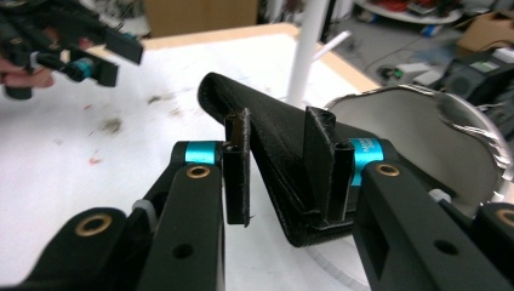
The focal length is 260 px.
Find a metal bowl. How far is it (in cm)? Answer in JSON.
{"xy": [418, 140], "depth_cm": 22.5}
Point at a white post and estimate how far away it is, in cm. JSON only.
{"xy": [309, 49], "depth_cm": 26.7}
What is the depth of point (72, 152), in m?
0.274
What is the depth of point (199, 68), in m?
0.413
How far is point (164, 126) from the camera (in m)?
0.311
